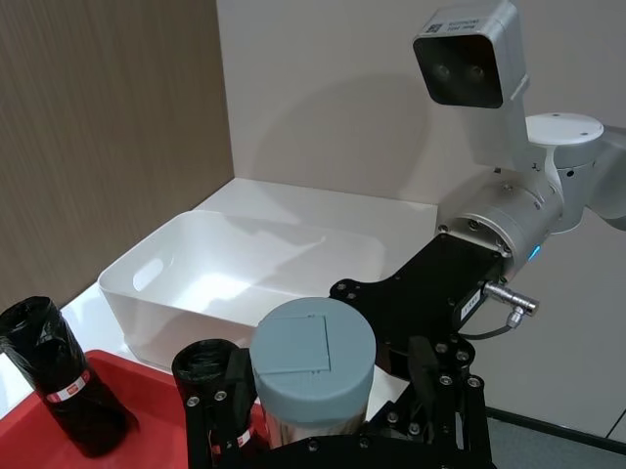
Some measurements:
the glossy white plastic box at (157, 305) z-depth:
0.385 m
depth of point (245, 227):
0.550 m
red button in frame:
No
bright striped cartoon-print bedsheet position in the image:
No bright striped cartoon-print bedsheet in this image
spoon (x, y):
Not in the image
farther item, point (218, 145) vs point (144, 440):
Point (218, 145)
